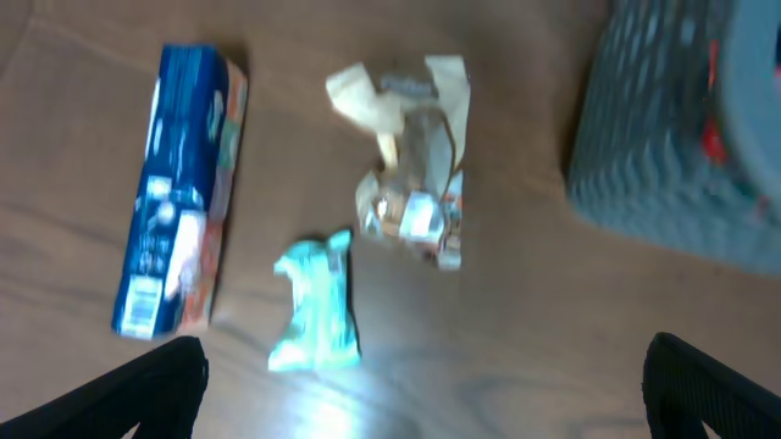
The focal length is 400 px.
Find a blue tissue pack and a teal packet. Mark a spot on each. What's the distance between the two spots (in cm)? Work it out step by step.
Blue tissue pack: pixel (199, 99), depth ≈ 35.6 cm
Teal packet: pixel (319, 343), depth ≈ 37.0 cm
Offset in the image plane ≈ 24.8 cm
Depth offset = 37.0 − 35.6 = 1.4 cm
Total distance = √(offset in the image plane² + depth offset²) = √(24.8² + 1.4²) = 24.8 cm
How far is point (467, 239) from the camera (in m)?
0.414
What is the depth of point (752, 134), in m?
0.147
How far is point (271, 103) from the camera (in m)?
0.431
